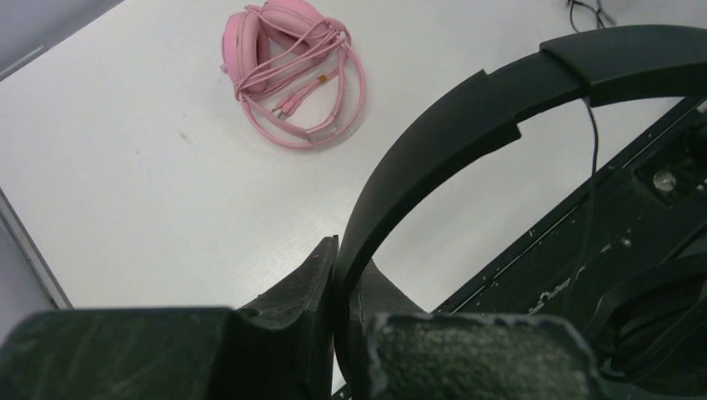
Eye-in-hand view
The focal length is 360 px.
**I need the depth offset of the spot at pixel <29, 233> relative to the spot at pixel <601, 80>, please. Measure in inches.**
Around 18.3 inches deeper.

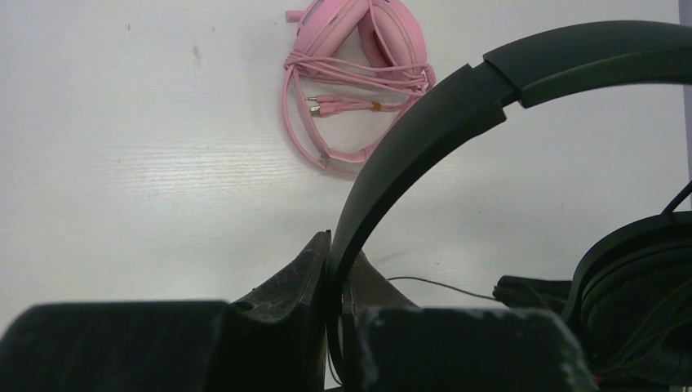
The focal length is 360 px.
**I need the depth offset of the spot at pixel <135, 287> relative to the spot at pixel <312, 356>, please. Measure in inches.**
Around 12.6 inches deeper.

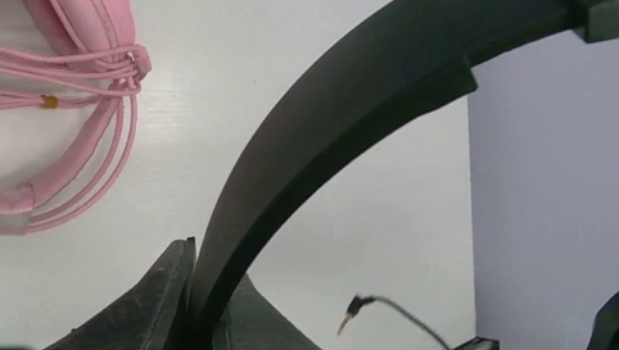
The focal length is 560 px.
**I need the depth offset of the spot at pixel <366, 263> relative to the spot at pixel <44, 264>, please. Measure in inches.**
Around 11.1 inches deeper.

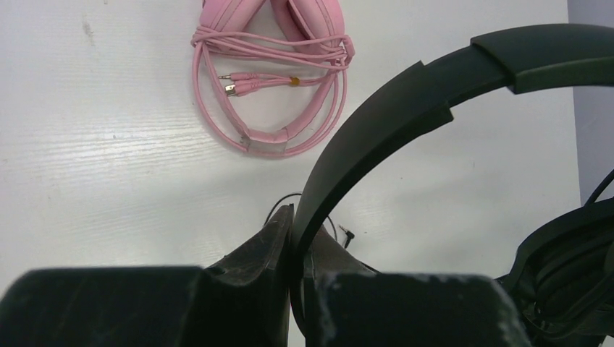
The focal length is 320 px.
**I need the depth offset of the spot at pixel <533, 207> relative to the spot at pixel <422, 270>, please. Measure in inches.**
Around 4.0 inches deeper.

